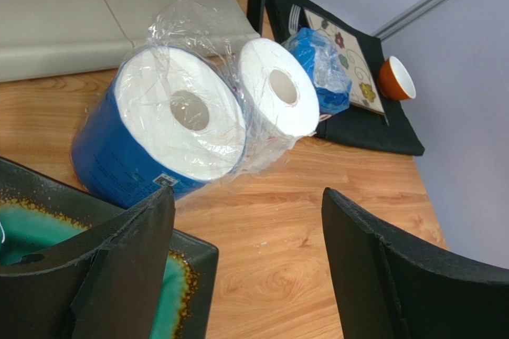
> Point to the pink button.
I can't find the pink button in this picture.
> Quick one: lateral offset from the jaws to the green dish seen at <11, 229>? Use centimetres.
Left 16 centimetres
